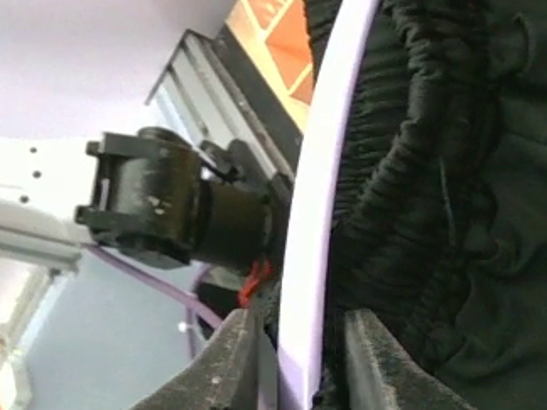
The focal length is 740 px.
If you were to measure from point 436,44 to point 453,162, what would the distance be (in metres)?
0.028

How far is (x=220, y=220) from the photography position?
54.7cm

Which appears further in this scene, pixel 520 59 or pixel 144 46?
pixel 144 46

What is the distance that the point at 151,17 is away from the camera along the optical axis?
0.777 m

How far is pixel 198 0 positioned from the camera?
30.64 inches

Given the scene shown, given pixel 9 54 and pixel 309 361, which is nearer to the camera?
pixel 309 361

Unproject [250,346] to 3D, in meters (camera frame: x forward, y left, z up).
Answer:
(0.124, 0.004, -0.024)

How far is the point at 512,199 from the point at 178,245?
1.108 ft

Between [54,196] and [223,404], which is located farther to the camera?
[54,196]

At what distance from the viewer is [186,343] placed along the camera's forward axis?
0.646 m

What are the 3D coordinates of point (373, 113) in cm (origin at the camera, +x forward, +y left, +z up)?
(17.5, -2.4, 2.2)

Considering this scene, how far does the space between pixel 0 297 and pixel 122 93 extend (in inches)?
17.41

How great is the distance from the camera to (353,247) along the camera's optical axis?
0.537 feet

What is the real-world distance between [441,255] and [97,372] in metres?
0.672

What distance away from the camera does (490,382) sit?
0.184 metres

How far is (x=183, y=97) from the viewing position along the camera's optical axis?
2.574 ft

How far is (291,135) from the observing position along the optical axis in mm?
621

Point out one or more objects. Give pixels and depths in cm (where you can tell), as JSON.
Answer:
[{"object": "lilac hanger bar", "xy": [324, 166]}, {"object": "black waistband", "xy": [426, 81], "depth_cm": 17.1}]
